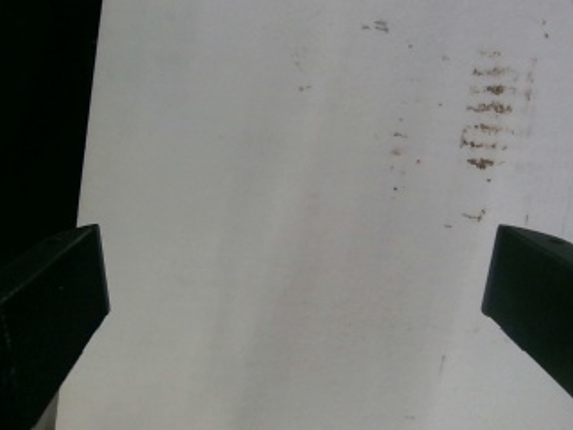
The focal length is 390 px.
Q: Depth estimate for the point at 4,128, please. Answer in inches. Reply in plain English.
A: From the lens, the point at 4,128 is about 9.1 inches away.
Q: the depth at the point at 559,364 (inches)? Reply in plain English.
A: The range from the camera to the point at 559,364 is 3.1 inches.
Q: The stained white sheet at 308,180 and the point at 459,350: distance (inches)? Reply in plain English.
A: Measured point to point, the stained white sheet at 308,180 and the point at 459,350 are 5.8 inches apart.
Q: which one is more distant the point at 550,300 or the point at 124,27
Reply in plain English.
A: In terms of distance to the camera, between the point at 550,300 and the point at 124,27 the larger belongs to the point at 124,27.
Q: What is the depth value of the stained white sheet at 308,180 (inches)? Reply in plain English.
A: The estimated depth of the stained white sheet at 308,180 from the camera is 9.3 inches.
